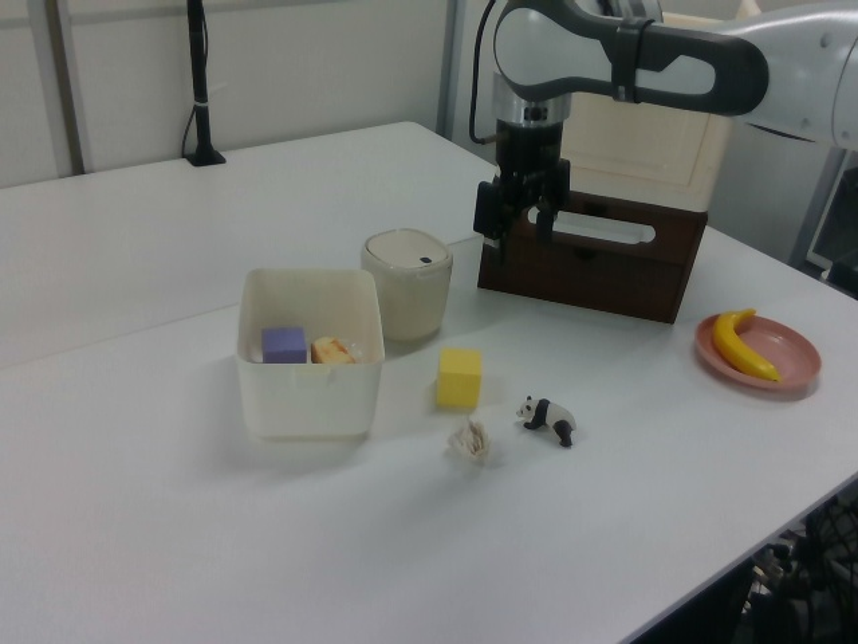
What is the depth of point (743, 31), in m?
0.632
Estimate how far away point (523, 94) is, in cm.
76.9
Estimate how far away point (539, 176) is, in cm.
95.0
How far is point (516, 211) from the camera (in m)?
0.933
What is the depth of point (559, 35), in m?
0.705
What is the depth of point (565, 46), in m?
0.705
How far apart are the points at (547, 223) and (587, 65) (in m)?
0.324
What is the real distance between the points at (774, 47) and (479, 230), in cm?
38.5
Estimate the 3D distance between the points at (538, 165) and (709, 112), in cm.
27.3
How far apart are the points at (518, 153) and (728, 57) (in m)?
0.305
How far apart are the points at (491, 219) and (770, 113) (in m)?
0.340
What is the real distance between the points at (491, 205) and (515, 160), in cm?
5.7
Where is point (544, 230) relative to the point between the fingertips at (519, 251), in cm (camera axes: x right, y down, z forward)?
3.3, -2.8, 1.7
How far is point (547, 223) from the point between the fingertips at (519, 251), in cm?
5.1
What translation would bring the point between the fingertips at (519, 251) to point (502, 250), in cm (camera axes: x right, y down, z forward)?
-2.5, 0.2, -4.6
